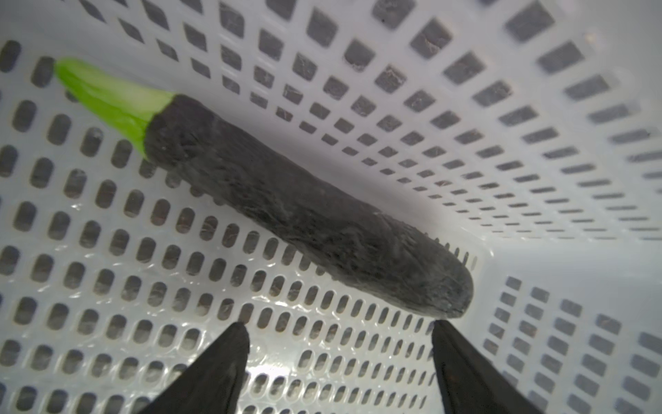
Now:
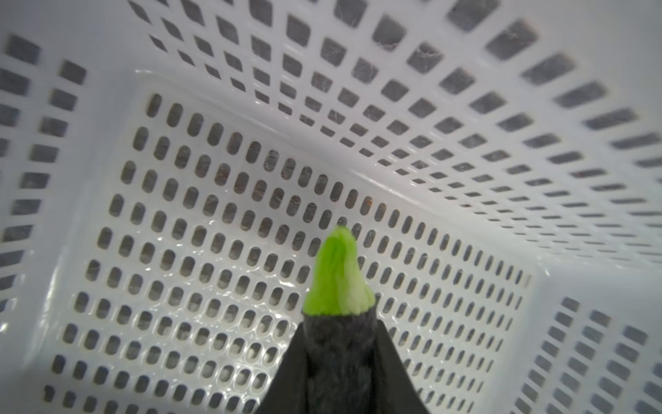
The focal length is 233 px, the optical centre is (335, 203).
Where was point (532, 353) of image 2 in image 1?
[481, 339]
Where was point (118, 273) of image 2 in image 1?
out of view
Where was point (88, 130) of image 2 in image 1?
out of view
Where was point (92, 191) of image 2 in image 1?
out of view
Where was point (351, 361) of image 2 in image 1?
moved
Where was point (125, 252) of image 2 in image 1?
out of view
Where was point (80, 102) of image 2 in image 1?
out of view
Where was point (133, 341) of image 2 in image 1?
out of view
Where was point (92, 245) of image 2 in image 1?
out of view
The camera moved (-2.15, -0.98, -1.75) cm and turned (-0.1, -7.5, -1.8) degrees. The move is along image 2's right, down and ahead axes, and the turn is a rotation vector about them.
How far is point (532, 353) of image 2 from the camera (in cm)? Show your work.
Same point in image 1: (481, 339)
Lens distortion: small, but non-square pixels can throw off triangulation
Depth ≈ 16.2 cm
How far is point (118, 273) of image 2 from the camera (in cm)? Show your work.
Same point in image 1: out of view, so can't triangulate
Depth ≈ 11.3 cm
